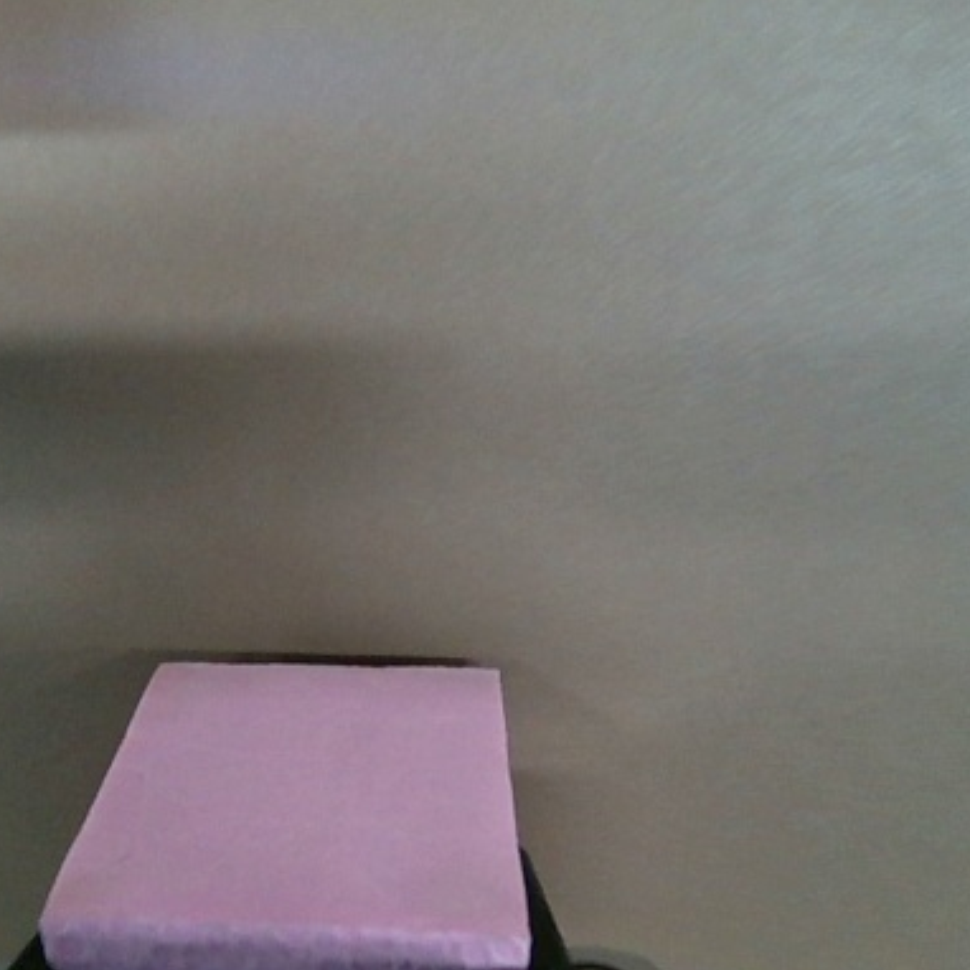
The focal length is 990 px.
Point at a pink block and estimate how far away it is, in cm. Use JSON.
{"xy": [288, 912], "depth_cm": 11.1}
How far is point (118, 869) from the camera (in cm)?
11.8
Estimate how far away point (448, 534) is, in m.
0.179
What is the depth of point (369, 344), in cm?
17.2
